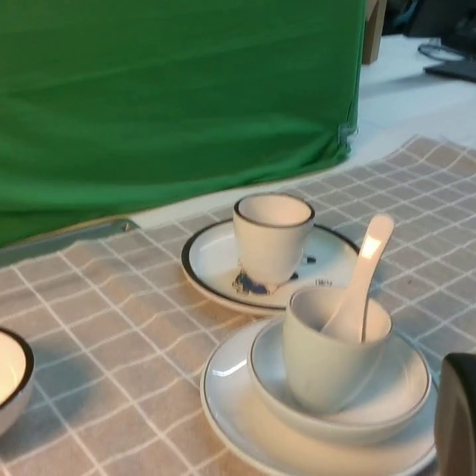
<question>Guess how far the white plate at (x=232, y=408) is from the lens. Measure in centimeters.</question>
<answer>43.2 centimeters.</answer>
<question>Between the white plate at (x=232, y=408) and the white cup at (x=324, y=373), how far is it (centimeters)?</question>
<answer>7.5 centimeters.</answer>
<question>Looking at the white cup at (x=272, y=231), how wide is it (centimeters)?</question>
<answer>6.5 centimeters.</answer>
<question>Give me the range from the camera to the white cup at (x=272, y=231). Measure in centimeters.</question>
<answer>53.5 centimeters.</answer>
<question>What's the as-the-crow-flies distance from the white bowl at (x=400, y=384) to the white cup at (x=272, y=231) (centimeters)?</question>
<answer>17.2 centimeters.</answer>
